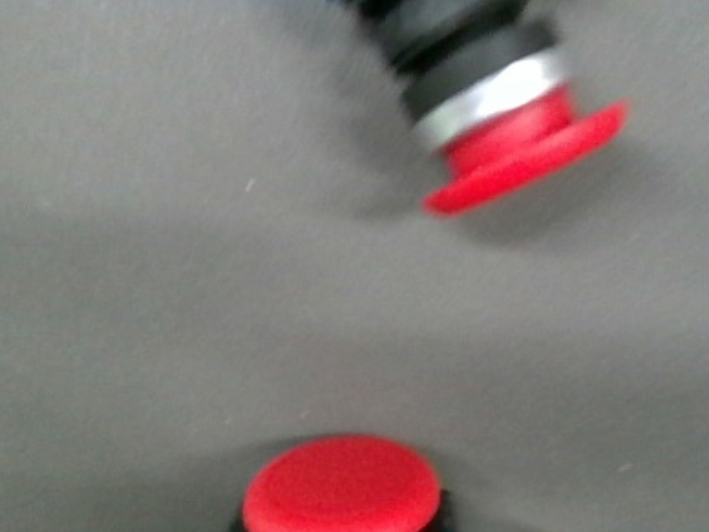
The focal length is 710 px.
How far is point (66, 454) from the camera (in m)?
0.166
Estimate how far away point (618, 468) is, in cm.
16.1
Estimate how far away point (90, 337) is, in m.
0.159
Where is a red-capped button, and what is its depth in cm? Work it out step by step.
Position in the image: (338, 501)
Edge pixels: (245, 501), (437, 501)
Size in the image = 437 - 245 = 192 px
Real size: about 3.6 cm
Depth = focal length * real size / size in the image = 710 * 3.6 / 192 = 13.3 cm
